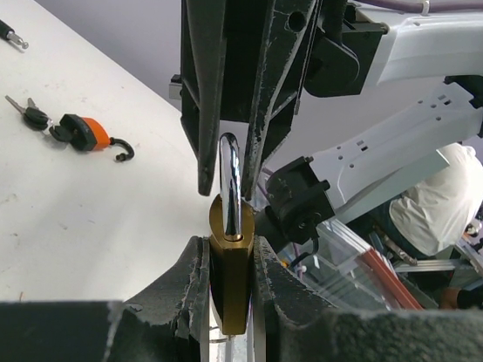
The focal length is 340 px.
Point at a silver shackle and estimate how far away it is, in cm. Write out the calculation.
Location: (230, 178)
Edges: (228, 132), (232, 241)
Size in pixels = √((232 - 228)² + (241 - 132)²) = 109 px
Real size ≈ 3.8 cm
Depth = focal length × real size / size in pixels = 340 × 3.8 / 109 = 11.9 cm
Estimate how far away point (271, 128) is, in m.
0.19
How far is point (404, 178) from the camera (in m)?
0.79
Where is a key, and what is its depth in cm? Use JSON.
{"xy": [35, 117], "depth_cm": 36.2}
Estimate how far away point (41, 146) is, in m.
0.36
